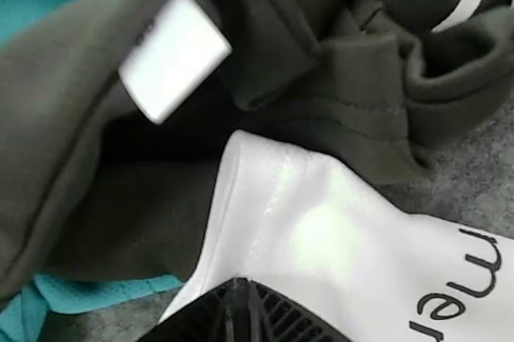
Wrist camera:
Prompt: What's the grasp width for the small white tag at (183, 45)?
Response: Somewhere near 16 mm.

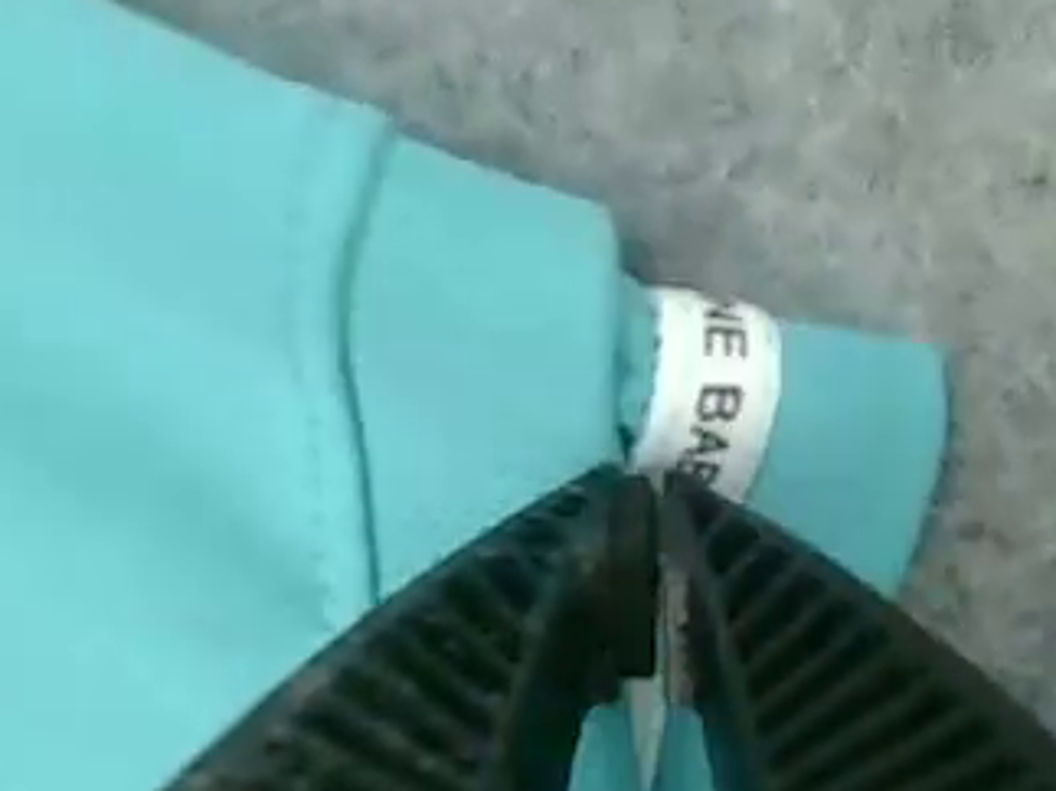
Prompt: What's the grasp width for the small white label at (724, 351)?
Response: Somewhere near 10 mm.

